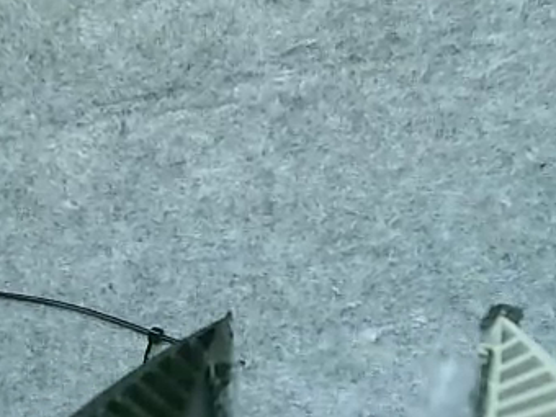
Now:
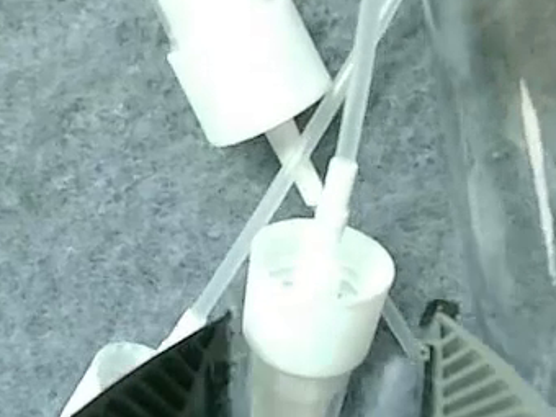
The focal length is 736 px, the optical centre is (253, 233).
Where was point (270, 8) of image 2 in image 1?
out of view
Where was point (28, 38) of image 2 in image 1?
out of view
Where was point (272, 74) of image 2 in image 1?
out of view
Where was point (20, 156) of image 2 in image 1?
out of view
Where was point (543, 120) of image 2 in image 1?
out of view
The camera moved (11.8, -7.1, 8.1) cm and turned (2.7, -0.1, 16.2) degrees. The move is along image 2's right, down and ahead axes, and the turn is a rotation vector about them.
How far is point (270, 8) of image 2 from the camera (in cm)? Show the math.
In image 1: out of view, so can't triangulate
Estimated depth ~ 11.0 cm
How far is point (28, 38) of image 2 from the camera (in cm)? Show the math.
In image 1: out of view, so can't triangulate
Estimated depth ~ 13.6 cm
